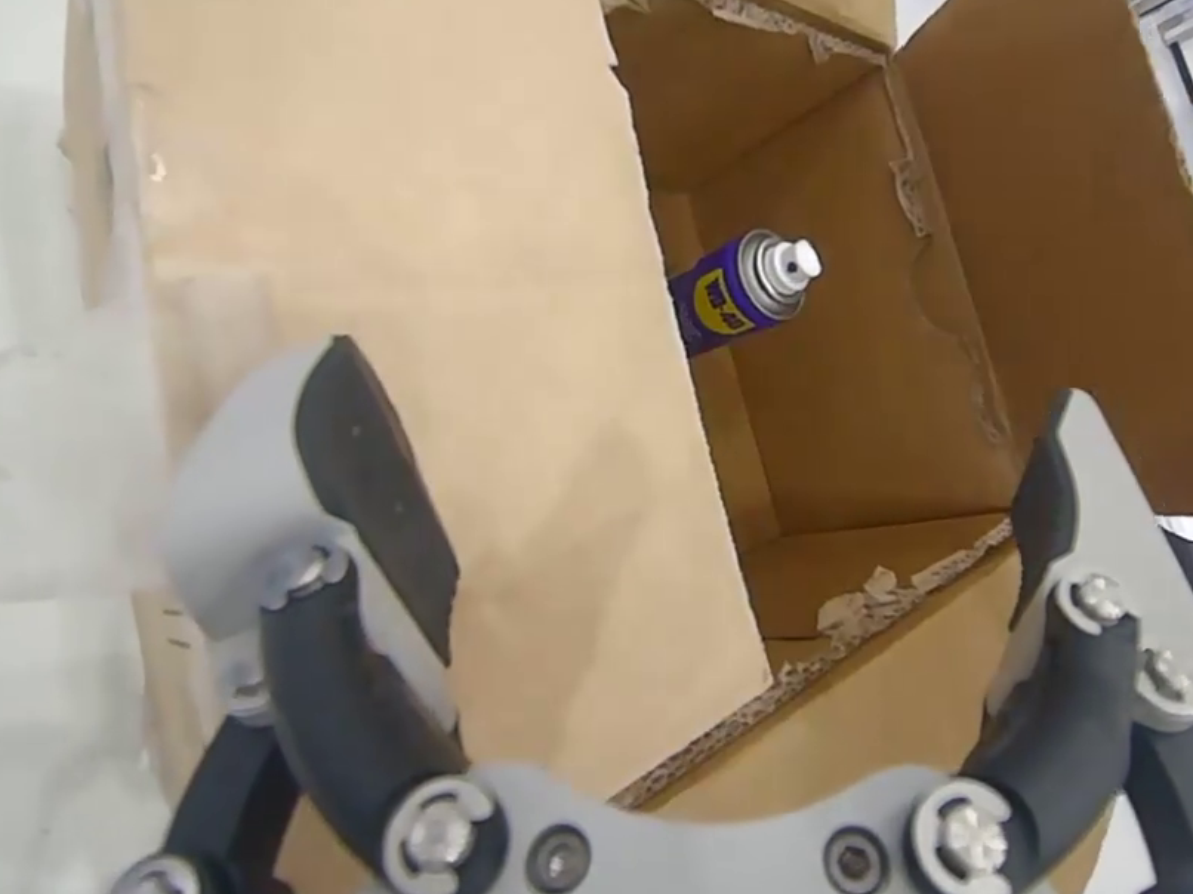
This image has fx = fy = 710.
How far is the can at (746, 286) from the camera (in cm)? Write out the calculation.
Physical size ≈ 4.4 cm
Endpoints: (729, 239), (763, 331)
Apparent size = sqrt((763 - 729)^2 + (331 - 239)^2) = 98 px
Distance = focal length * physical size / apparent size = 710 * 4.4 / 98 = 31.9 cm
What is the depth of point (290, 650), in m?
0.071
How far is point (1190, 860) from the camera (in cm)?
6.8
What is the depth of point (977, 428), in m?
0.326
